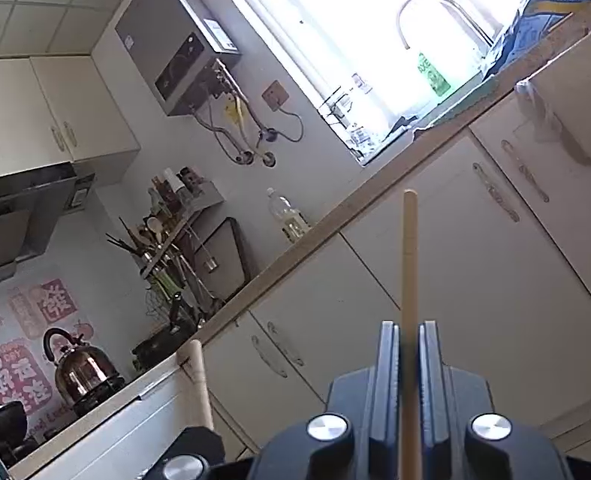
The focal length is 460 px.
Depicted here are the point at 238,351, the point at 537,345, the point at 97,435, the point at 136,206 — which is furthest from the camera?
the point at 136,206

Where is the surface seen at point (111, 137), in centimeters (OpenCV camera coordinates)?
(-84.9, -43.9, 193.9)

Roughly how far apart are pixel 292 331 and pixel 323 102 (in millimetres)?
843

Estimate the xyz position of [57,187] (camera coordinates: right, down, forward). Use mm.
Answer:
(-899, -180, 1550)

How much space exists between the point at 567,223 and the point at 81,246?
1.962 m

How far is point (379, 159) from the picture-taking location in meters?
1.510

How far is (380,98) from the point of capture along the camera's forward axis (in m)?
1.535

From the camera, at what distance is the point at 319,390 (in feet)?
3.915

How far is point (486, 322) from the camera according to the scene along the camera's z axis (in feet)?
2.996

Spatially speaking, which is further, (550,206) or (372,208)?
(372,208)

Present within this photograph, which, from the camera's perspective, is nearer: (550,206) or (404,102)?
(550,206)

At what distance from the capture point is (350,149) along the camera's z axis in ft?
5.052

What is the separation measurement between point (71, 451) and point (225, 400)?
1.759ft

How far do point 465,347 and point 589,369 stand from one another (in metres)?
0.286

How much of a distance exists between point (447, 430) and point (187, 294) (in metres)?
1.819

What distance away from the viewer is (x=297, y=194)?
1.665m

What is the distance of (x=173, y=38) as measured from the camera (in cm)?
160.0

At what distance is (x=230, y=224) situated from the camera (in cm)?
181.7

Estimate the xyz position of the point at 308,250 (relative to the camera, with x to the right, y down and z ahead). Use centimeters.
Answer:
(3.0, 2.4, 108.7)

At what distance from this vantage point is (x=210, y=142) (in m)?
1.809

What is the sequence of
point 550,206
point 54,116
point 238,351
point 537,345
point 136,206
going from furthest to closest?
point 136,206, point 54,116, point 238,351, point 537,345, point 550,206

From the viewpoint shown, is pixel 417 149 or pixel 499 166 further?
pixel 417 149

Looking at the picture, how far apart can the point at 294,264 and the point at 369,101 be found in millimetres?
745
